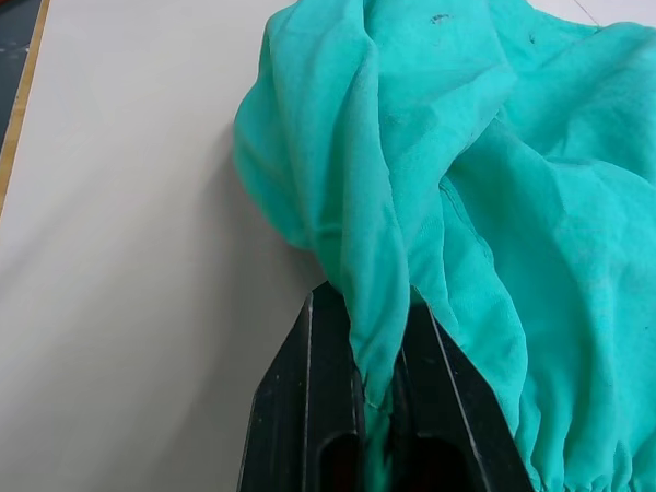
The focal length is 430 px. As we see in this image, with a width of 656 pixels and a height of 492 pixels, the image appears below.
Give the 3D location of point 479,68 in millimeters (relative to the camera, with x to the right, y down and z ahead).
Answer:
(41, -48, 113)

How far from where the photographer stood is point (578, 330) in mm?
102

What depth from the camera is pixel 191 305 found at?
0.458ft

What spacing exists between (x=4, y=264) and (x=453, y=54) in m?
0.15

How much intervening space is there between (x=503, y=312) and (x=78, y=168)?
0.519ft

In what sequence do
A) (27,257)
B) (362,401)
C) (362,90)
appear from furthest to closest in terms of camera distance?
(27,257) → (362,90) → (362,401)

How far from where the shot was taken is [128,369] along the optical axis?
0.413 ft

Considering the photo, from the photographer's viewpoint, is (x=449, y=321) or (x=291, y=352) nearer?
(x=291, y=352)

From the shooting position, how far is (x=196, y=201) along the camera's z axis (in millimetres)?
163

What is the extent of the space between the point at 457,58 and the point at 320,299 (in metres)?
0.08

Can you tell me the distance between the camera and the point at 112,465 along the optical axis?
0.367 feet

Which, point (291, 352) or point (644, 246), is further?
point (644, 246)

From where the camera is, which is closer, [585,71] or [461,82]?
[461,82]

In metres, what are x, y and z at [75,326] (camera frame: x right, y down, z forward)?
(-0.077, 0.025, 0.131)

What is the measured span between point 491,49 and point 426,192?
0.224ft

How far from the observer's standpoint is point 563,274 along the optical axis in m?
0.10

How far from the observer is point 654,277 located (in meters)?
0.11

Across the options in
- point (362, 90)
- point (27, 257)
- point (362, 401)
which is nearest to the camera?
point (362, 401)

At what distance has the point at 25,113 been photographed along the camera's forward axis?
0.565 ft

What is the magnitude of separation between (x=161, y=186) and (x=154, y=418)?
8.6 cm

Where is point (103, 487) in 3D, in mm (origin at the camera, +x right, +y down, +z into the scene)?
(-57, 62, 109)

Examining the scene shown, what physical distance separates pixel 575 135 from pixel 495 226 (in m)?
0.06

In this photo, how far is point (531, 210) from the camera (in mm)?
108
